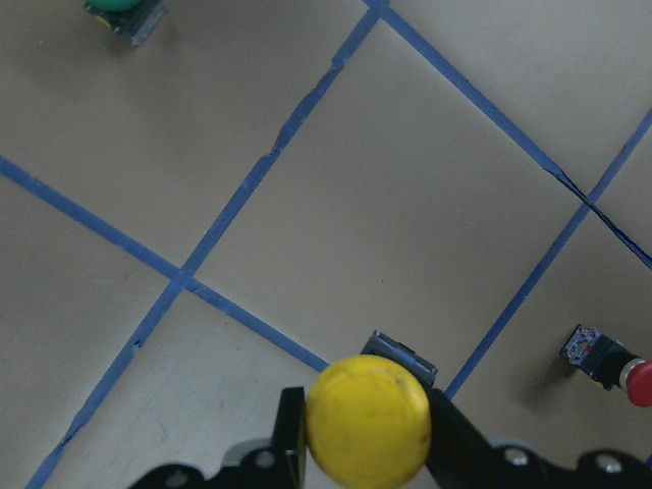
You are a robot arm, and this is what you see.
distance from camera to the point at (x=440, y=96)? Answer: 35.7 cm
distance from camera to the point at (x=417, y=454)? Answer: 14.1 cm
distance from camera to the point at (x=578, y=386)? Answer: 43.2 cm
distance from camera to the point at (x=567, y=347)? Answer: 41.6 cm
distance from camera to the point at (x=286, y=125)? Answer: 33.7 cm
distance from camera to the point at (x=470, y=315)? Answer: 39.6 cm
